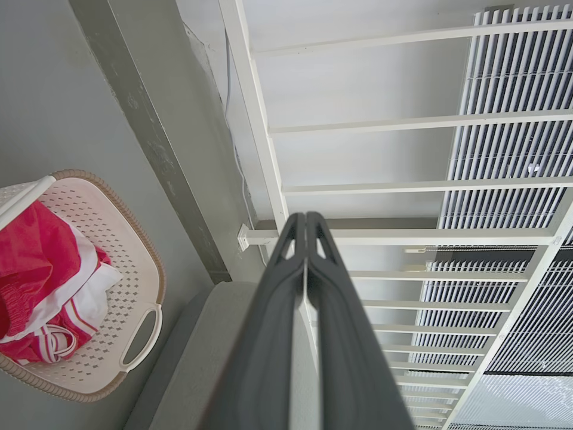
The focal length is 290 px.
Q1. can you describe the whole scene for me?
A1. the view is tilted, with a white railing running along the right side and slatted white panels visible beyond it. on the left, a light plastic basket with small holes holds red and white fabric on a grey floor. dark grey gripper fingers reach up from the bottom of the frame.

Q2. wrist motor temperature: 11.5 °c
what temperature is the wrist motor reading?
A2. the wrist motor is reading 11.5 °c.

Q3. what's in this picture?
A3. a gripper's closed grey fingers are in front of a white railing, with a pale laundry basket holding red and white clothes off to the left.

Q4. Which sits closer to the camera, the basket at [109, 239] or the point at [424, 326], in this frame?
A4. The basket at [109, 239].

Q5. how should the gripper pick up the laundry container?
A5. grip it by the rim or the handle opening and lift slowly so nothing spills out.

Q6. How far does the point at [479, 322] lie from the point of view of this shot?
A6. 1.208 m.

